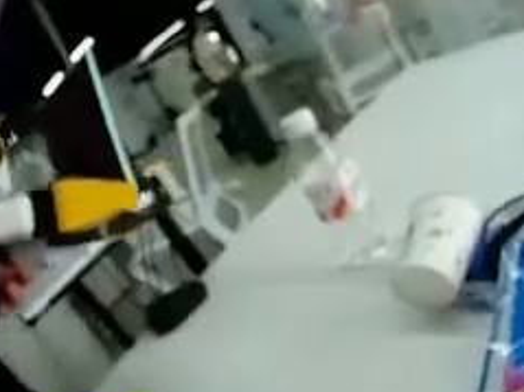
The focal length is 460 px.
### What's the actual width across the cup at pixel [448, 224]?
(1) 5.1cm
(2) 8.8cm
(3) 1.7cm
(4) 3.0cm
1

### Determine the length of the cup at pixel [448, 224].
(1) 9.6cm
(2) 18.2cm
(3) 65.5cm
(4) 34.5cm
1

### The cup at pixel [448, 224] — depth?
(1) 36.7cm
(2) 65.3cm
1

